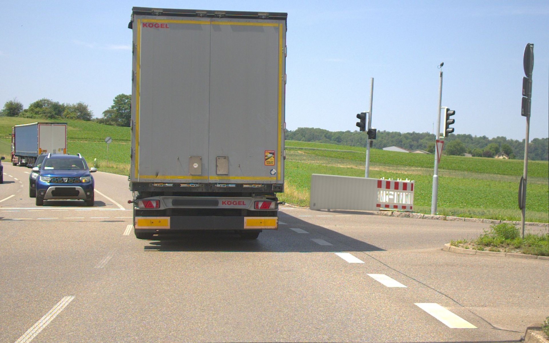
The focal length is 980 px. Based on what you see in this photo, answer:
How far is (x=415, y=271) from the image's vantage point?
14.3 metres

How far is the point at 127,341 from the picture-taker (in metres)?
8.30

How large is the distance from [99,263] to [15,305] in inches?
168

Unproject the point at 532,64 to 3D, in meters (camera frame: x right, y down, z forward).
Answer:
(4.44, -1.75, 16.70)

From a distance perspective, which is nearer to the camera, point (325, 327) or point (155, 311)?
point (325, 327)

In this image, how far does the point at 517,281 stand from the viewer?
1324 cm

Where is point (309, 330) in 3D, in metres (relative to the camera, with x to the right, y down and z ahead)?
(0.34, 1.50, 9.10)

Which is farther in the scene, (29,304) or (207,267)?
(207,267)

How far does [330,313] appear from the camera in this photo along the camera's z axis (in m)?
10.0

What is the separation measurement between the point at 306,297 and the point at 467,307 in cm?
189

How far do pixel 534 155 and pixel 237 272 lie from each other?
6.26m

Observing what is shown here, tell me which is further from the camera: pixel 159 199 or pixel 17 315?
pixel 159 199

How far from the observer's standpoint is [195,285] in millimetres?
12155

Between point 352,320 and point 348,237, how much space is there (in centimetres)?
1079

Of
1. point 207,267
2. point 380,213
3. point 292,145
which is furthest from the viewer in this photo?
point 380,213

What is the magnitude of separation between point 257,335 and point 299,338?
0.40 meters

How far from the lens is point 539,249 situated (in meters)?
16.5

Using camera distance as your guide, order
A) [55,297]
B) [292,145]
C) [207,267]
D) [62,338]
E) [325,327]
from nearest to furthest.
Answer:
[62,338] < [325,327] < [55,297] < [207,267] < [292,145]

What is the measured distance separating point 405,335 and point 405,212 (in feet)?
67.4

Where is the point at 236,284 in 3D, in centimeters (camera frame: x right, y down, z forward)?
(-45, 146, 1229)

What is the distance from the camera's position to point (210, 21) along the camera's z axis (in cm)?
1570

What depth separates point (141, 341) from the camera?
8.34 m

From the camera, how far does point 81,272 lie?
13.4 meters
